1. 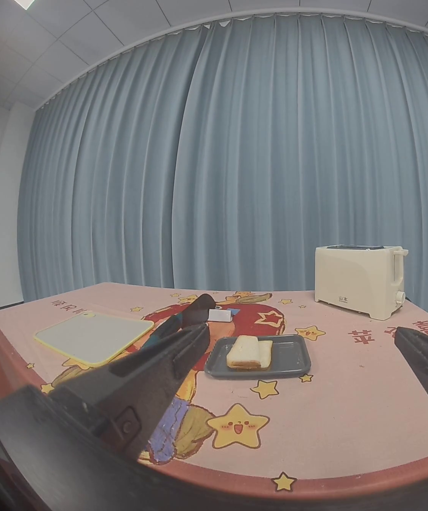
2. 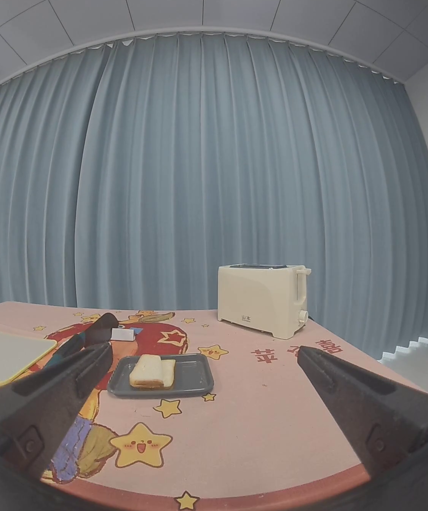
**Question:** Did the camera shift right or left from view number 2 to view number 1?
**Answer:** left

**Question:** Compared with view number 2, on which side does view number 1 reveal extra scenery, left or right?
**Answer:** left

